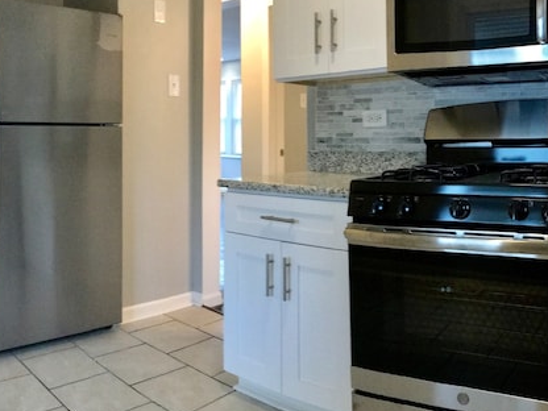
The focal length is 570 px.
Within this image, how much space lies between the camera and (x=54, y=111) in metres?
2.79

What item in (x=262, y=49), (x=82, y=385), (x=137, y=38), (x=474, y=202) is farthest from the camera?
(x=262, y=49)

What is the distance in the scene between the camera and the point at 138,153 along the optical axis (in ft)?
10.8

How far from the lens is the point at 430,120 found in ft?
7.63

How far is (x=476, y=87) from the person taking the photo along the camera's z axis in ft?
7.38

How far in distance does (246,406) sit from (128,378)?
59cm

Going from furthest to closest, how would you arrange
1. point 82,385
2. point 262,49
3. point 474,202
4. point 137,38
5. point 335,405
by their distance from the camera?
point 262,49 > point 137,38 > point 82,385 > point 335,405 > point 474,202

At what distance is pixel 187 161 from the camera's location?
139 inches

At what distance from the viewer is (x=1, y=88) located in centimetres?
262

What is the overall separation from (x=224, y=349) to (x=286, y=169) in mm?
3540

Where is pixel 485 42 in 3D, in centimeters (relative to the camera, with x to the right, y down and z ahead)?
(70, -54, 190)

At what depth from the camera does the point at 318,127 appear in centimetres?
275

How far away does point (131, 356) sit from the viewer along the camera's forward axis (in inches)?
109

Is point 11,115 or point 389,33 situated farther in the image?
point 11,115

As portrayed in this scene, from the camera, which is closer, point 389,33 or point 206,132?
point 389,33

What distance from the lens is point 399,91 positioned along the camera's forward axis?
96.7 inches

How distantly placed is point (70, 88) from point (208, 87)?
915 millimetres

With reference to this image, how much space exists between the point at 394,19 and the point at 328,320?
3.60 ft

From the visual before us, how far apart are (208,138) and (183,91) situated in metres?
0.32

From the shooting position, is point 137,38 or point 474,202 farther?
point 137,38

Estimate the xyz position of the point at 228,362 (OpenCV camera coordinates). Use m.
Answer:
(-0.19, 0.64, 2.34)

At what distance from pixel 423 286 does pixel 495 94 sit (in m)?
0.92

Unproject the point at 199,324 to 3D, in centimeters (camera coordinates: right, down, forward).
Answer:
(-42, 67, 322)
